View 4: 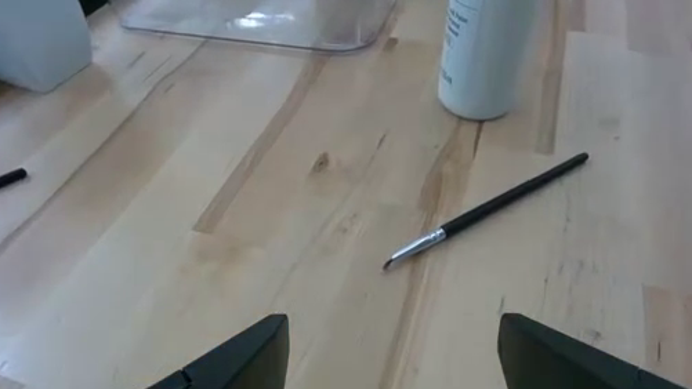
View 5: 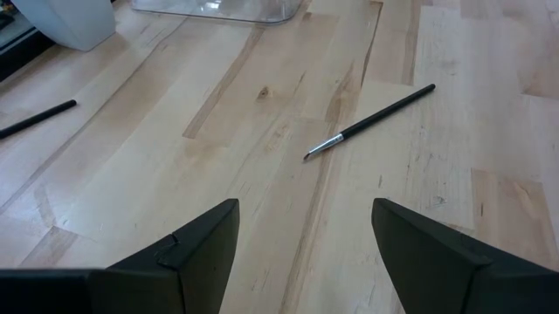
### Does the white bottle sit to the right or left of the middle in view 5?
left

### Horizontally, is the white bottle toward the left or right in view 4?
right

